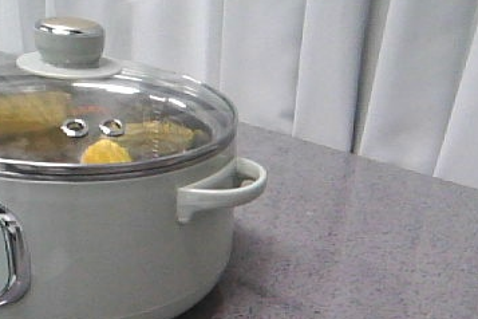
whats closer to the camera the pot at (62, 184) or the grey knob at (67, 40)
the pot
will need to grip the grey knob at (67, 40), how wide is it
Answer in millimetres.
45 millimetres
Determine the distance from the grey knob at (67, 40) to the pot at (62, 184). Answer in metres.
0.122 metres
